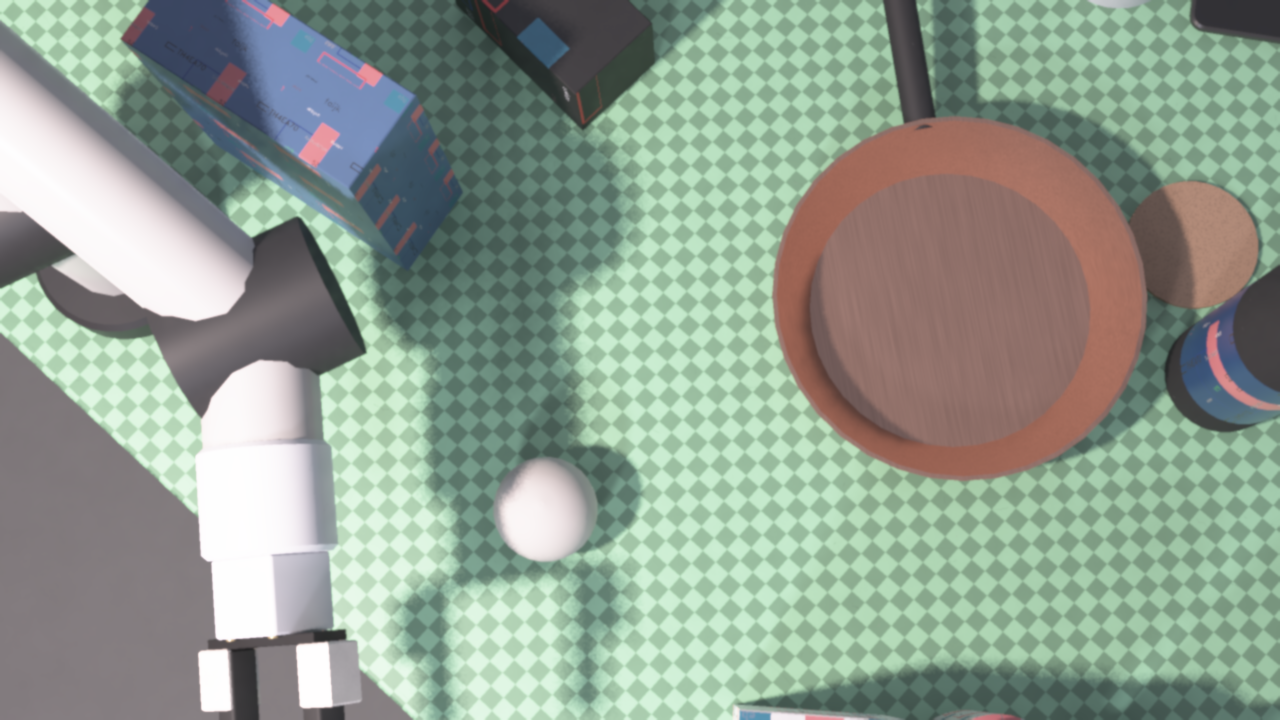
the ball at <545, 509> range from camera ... 1085 millimeters.
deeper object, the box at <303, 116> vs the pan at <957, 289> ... The pan.
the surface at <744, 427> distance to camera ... 1157 millimeters.
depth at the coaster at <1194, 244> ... 1165 millimeters.
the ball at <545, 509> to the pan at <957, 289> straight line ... 315 millimeters.
